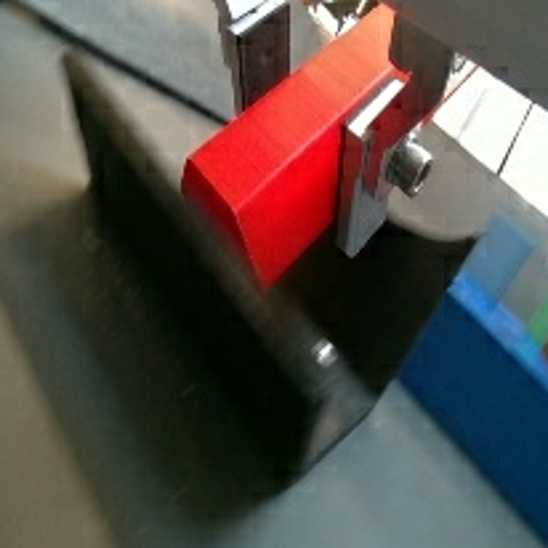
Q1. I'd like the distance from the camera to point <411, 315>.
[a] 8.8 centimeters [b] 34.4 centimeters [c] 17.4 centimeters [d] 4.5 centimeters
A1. c

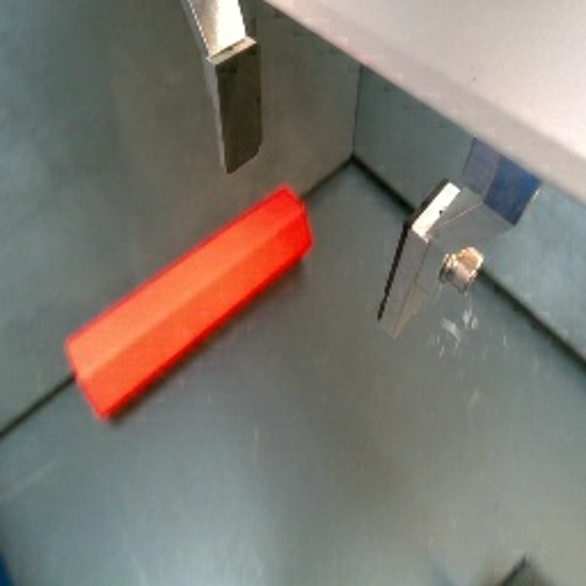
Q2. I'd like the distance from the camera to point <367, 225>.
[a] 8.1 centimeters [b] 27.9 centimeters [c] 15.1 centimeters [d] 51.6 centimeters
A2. b

